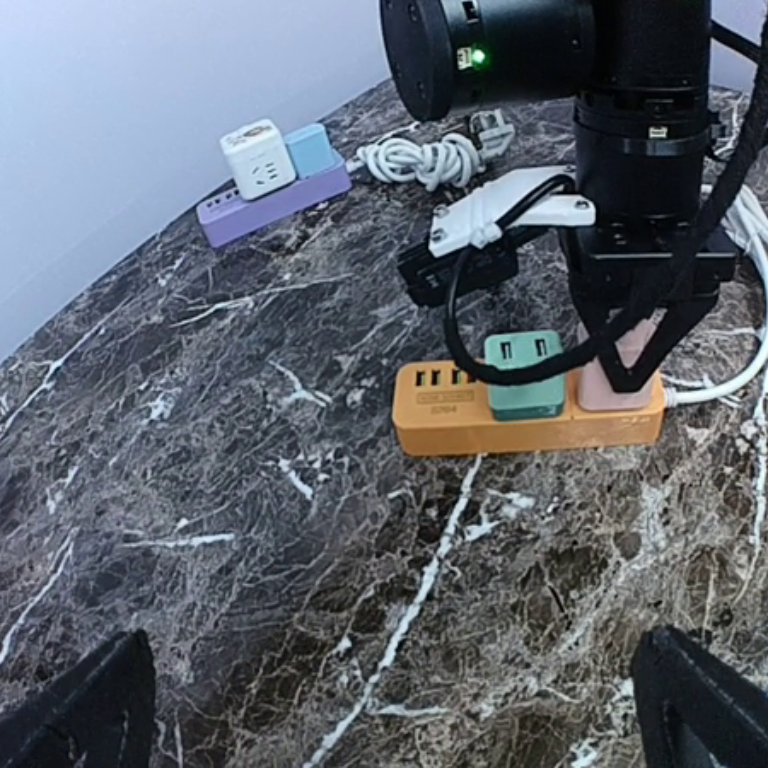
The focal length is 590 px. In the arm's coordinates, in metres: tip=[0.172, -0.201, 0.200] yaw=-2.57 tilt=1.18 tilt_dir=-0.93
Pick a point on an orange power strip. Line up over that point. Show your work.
Orange power strip: pixel (441, 413)
Going straight down, the gripper lands at: (478, 753)
Error right in the picture ~ -0.005 m
Error up in the picture ~ 0.183 m
Picture right, in the arm's axes = (cos(yaw), sin(yaw)) = (cos(-2.57), sin(-2.57)) = (-0.841, -0.541)
Picture up, in the arm's axes = (-sin(yaw), cos(yaw)) = (0.541, -0.841)
Move = error right * picture right + error up * picture up = -0.005 * (-0.841, -0.541) + 0.183 * (0.541, -0.841) = (0.103, -0.151) m
New position = tip + move = (0.172, -0.201) + (0.103, -0.151) = (0.275, -0.352) m
Length of the move = sqrt(0.103**2 + (-0.151)**2) = 0.183 m
Lined up before moving (within 0.02 m)? 0.183 >= 0.02, so no
